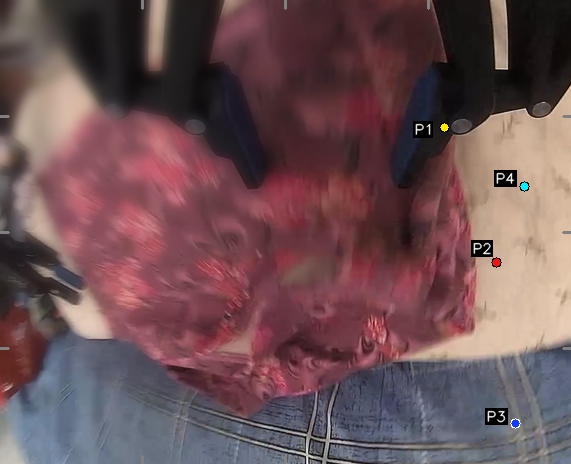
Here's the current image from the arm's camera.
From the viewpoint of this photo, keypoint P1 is 7.2 centimeters away.
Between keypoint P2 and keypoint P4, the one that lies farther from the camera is keypoint P2.
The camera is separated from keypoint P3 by 12.7 centimeters.
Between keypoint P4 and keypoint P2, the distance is 5.2 centimeters.
